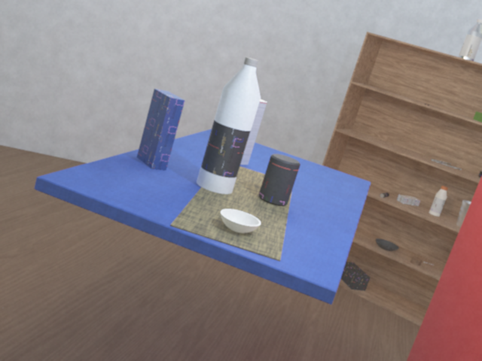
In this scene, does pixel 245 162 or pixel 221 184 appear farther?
pixel 245 162

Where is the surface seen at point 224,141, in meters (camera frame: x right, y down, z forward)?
(-0.036, -0.089, 1.353)

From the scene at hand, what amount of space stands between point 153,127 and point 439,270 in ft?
6.130

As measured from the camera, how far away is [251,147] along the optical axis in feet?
5.746

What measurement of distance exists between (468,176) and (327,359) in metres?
1.042

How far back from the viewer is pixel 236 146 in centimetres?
136.0

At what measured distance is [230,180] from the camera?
1388 mm

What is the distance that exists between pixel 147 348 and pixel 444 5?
3.059m

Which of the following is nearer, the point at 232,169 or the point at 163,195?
the point at 163,195

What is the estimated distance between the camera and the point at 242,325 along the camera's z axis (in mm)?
2259

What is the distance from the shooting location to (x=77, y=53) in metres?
3.461

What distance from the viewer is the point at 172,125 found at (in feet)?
4.630

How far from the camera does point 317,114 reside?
3.929 meters

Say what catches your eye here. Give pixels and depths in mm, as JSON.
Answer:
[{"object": "box", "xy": [160, 129], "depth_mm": 1404}, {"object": "bottle", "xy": [230, 131], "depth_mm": 1346}]

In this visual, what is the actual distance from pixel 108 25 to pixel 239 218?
2.563 m

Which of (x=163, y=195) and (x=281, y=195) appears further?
(x=281, y=195)

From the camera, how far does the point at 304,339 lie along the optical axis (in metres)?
2.293

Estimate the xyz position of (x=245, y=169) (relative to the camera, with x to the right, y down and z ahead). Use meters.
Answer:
(0.014, -0.031, 1.693)
